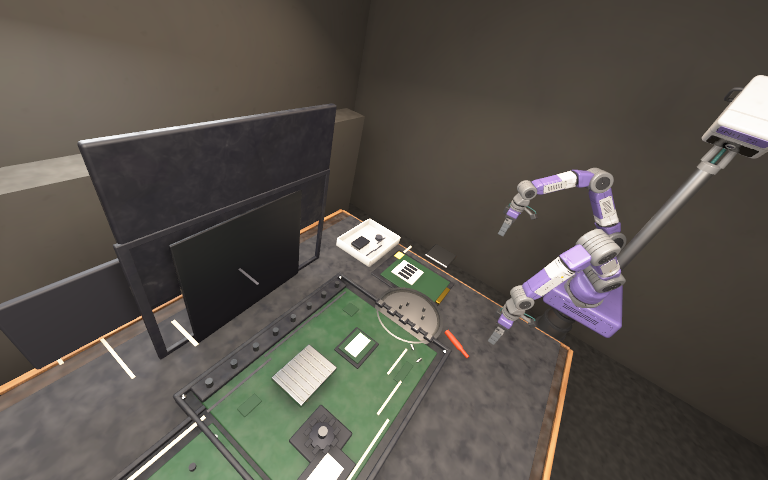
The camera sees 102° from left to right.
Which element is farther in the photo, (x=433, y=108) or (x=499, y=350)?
(x=433, y=108)

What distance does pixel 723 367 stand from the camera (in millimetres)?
2009

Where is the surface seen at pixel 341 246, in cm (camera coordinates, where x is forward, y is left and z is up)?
(157.8, 21.4, -3.3)

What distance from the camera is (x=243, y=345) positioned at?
41.34 inches

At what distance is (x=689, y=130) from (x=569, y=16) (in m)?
0.88

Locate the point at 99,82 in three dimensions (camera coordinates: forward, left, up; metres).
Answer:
(1.308, 1.187, 0.657)

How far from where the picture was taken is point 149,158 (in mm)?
671

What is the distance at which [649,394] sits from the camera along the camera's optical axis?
221.1 cm

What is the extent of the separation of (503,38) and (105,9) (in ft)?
6.52

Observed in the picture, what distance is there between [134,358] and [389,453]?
0.83m

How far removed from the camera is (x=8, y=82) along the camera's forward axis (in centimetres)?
111.2

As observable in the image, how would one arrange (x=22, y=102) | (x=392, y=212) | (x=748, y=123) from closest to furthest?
1. (x=748, y=123)
2. (x=22, y=102)
3. (x=392, y=212)

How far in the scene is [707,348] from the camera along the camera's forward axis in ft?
6.61

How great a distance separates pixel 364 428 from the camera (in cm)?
94.1

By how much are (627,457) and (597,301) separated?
4.086 ft

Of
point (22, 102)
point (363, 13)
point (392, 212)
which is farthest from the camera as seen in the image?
point (392, 212)

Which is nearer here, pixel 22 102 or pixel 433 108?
pixel 22 102

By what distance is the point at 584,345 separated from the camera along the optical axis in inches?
96.01

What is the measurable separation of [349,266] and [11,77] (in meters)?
1.41

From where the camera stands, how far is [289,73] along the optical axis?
6.695 ft

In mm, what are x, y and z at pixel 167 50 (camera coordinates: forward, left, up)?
(1444, 997, 872)

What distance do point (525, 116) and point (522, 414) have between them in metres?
1.76

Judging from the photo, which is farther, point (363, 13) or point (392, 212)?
point (392, 212)
